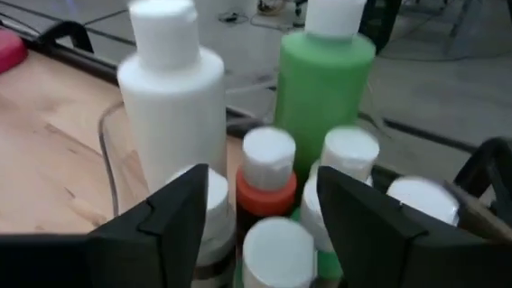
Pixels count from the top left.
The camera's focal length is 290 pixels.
Q1. From the camera's view, which side of the orange-bodied small bottle at pixel (265,180) faces away from the tall white bottle at pixel (172,98), left or right, so a sideways reach there won't hit the tall white bottle at pixel (172,98)?
A1. right

Q2. Reading the photo left to right like a line of English text, do you come to the tall white bottle at pixel (172,98) before or after the photo's centre?
A2. before

Q3. In a y-up frame laid over the photo, is the y component of the offset vector from the tall white bottle at pixel (172,98) toward the orange-bodied small bottle at pixel (265,180) negative or positive?
A3. negative

